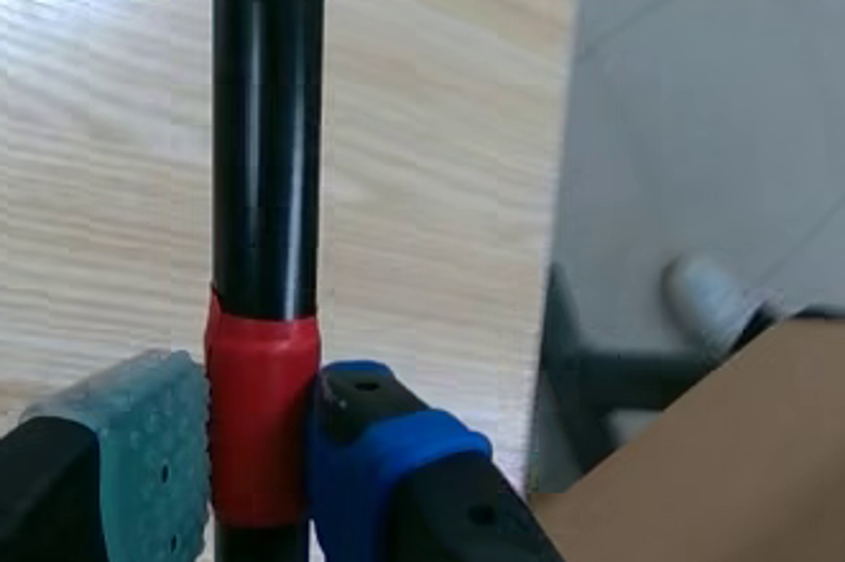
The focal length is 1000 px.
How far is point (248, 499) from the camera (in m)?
0.114
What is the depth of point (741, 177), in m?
1.606
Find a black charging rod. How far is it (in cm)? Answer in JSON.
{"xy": [271, 65], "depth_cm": 10.0}
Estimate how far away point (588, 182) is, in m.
1.417
